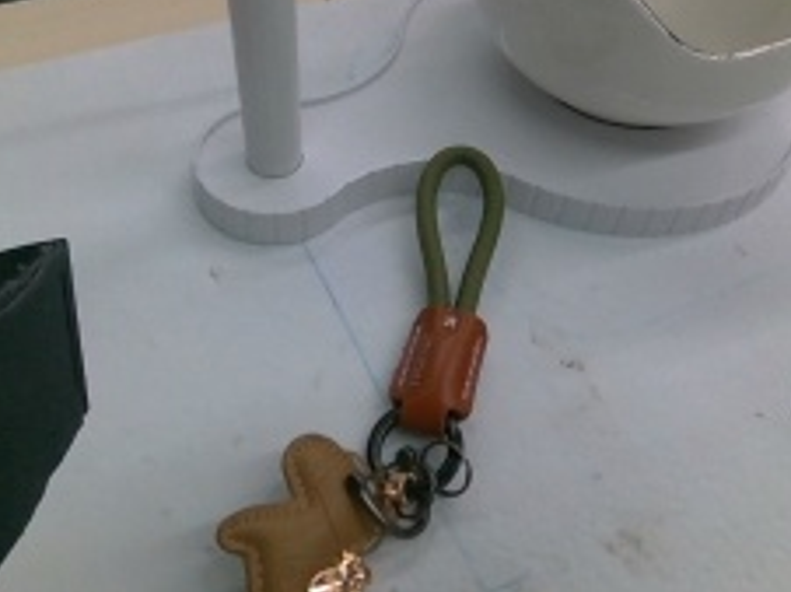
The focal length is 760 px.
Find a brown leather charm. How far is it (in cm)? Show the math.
Location: (432, 387)
Opposite edges: (422, 433), (453, 311)
Size in pixels = √((453 − 422)² + (433 − 311)²) = 126 px
Actual size ≈ 3.8 cm
Depth = focal length × actual size ÷ size in pixels = 760 × 3.8 ÷ 126 = 22.9 cm
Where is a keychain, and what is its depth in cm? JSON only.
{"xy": [306, 537], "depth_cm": 18.7}
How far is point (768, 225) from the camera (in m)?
0.279
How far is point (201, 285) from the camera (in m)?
0.250
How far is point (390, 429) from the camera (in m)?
0.217
